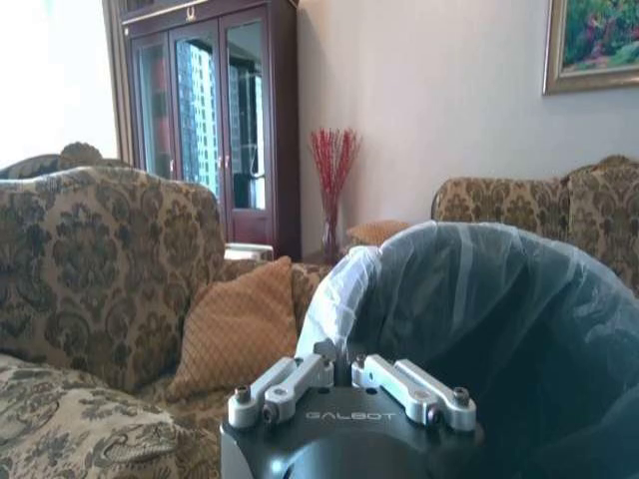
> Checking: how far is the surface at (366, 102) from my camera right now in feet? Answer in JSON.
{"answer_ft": 8}
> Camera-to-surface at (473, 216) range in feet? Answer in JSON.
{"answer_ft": 6}
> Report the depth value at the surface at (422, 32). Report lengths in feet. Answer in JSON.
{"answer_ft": 8}
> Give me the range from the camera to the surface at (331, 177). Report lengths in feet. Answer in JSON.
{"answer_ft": 8}
